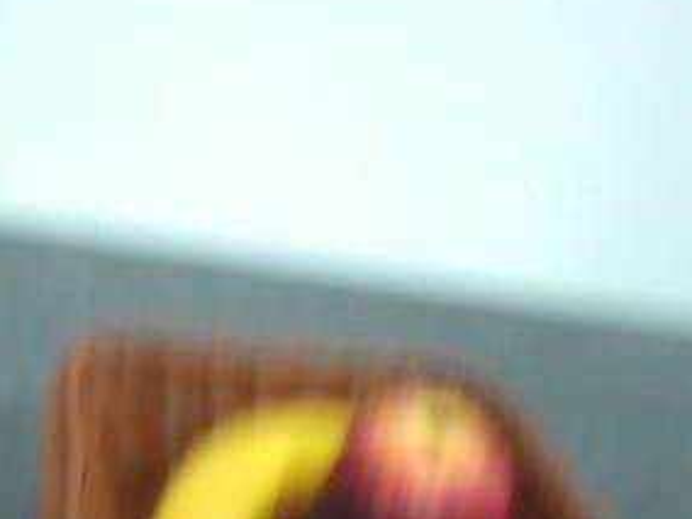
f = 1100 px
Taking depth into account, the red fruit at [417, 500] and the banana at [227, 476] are 73 mm apart.
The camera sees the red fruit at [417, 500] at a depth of 379 mm.
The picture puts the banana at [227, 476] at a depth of 405 mm.
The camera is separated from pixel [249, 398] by 468 mm.
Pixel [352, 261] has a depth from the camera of 786 mm.
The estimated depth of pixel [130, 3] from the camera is 700 mm.
